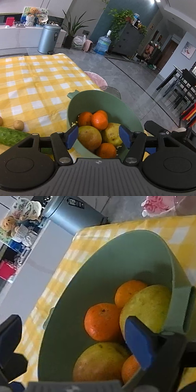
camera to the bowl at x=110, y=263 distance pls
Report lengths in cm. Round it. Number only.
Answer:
31
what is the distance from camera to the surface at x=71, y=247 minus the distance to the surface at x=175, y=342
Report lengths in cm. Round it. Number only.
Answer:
58
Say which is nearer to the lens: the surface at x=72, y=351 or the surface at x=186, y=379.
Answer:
surface at x=186, y=379
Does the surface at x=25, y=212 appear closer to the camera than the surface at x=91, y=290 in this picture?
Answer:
no
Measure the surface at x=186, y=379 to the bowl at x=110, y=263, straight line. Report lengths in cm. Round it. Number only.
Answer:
17
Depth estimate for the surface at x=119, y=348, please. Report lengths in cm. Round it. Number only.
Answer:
25
